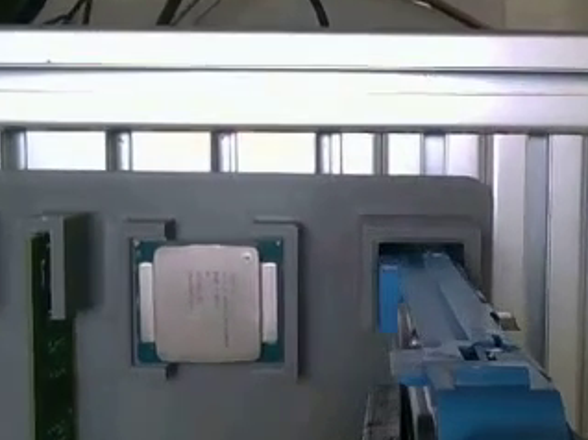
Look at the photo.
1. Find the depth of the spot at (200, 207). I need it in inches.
The camera is 11.1in from the spot at (200, 207).
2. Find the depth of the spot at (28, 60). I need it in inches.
Roughly 11.4in.
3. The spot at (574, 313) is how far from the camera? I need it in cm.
Its depth is about 27.7cm.
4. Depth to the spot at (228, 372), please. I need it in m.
It's about 0.281m away.
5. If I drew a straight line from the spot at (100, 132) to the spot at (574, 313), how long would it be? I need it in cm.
Just about 19.6cm.
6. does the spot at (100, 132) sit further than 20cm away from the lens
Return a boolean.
True
